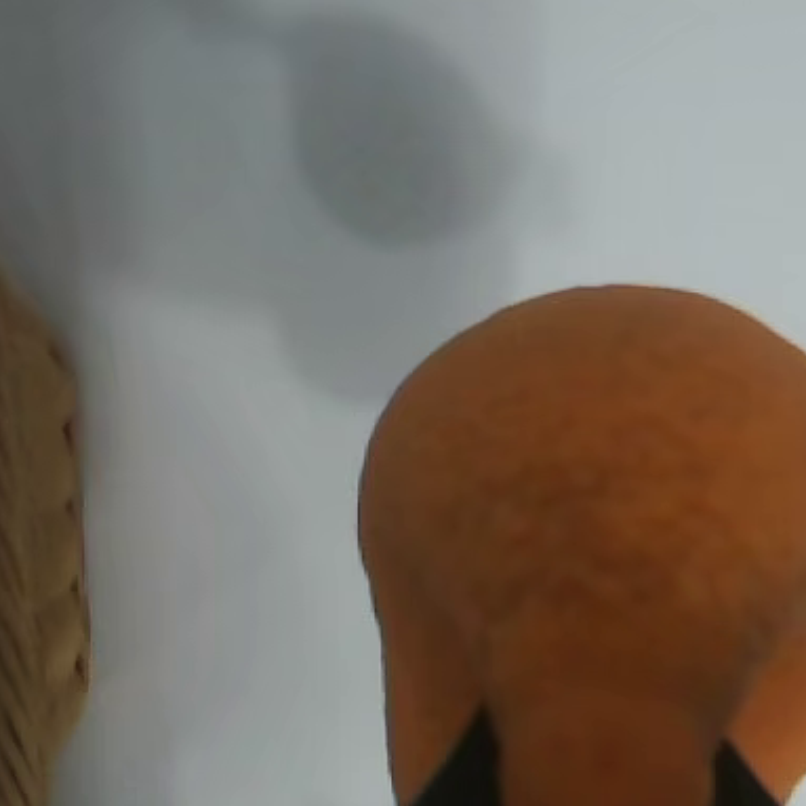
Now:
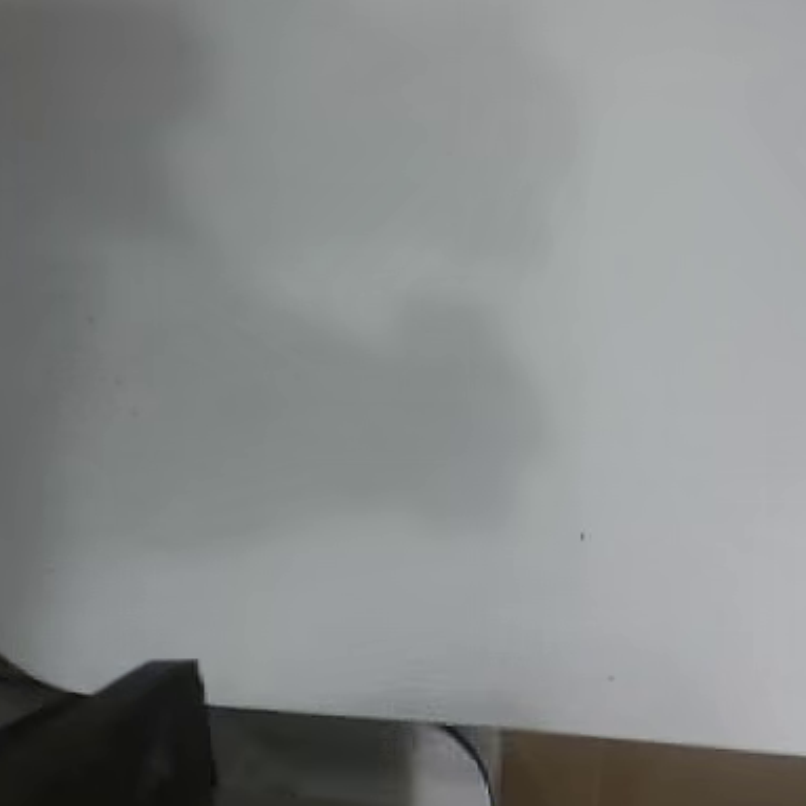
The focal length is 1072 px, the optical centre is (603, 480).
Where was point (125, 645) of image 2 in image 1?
out of view
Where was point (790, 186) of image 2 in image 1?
out of view
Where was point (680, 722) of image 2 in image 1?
out of view
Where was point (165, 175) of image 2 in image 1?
out of view
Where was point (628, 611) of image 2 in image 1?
out of view
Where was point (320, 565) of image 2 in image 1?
out of view
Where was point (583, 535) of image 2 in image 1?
out of view
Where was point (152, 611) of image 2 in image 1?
out of view
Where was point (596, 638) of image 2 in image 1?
out of view
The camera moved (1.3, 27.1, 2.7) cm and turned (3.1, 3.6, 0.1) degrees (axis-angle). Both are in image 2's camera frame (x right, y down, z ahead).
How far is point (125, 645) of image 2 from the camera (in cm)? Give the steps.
In image 1: out of view, so can't triangulate
Estimated depth ≈ 31.4 cm
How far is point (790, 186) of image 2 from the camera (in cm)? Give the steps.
In image 1: out of view, so can't triangulate
Estimated depth ≈ 30.4 cm
